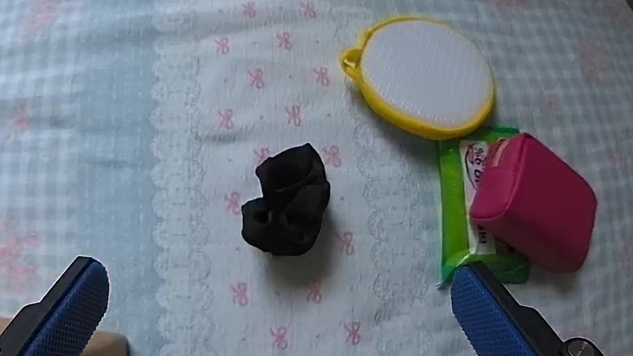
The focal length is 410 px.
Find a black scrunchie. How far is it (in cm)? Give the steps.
Location: (279, 223)
Endpoints: (262, 189), (324, 210)
Apparent span = sqrt((324 - 262)^2 + (210 - 189)^2) = 65 px
Actual span: about 3.9 cm
Depth = focal length * actual span / apparent span = 410 * 3.9 / 65 = 24.6 cm
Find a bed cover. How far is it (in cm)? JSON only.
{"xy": [66, 58], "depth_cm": 30.6}
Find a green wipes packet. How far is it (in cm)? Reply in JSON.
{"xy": [463, 157], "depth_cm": 27.1}
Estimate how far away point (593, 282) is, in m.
0.254
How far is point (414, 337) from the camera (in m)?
0.249
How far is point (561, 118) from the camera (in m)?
0.300
